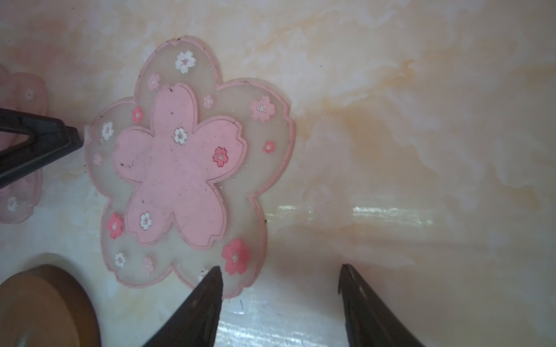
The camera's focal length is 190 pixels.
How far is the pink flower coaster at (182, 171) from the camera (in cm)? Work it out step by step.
Real span ≈ 14.2 cm
Opposite edges: (153, 284), (212, 56)
Apparent span = √((212 − 153)² + (284 − 56)²) = 236 px
Distance from the camera = focal length × real span / apparent span = 190 × 14.2 / 236 = 11.4 cm
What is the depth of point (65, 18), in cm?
16.4
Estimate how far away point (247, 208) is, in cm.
11.3
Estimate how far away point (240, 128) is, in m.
0.12
